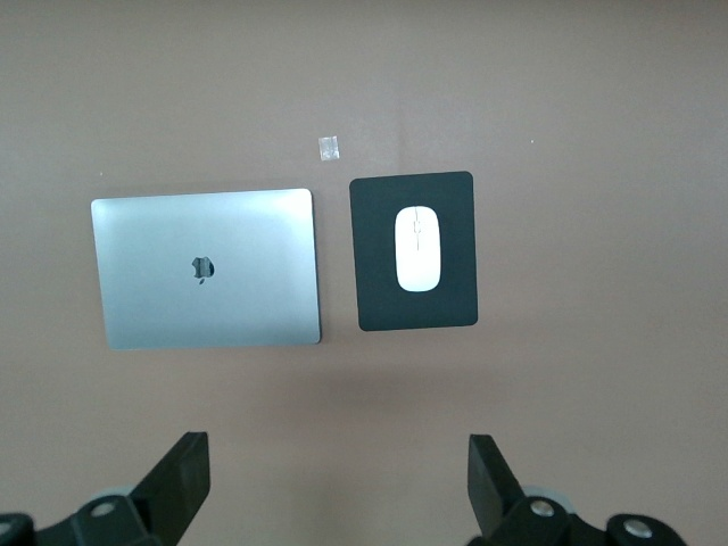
Prompt: Would the mouse located at x=415, y=224 make it through a 0.043 m-wide passage?
Response: nope

Prompt: Give me a length estimate for the silver laptop located at x=206, y=270.
Response: 0.303 m

Prompt: Hey, how wide's the silver laptop located at x=206, y=270?
Response: 0.208 m

